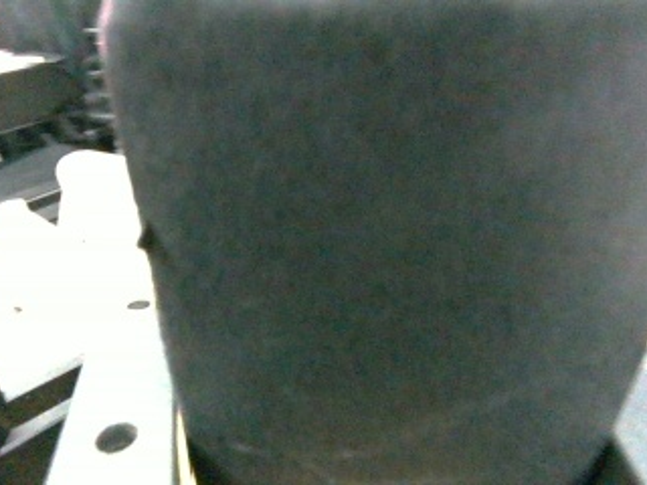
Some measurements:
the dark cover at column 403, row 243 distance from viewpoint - 47 mm.
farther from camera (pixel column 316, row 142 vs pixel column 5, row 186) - Pixel column 5, row 186.
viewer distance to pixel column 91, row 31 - 1654 mm.
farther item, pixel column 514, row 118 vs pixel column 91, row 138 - Pixel column 91, row 138.
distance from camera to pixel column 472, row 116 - 41 mm.
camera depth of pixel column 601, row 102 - 42 mm.
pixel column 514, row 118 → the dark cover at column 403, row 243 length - 16 mm.
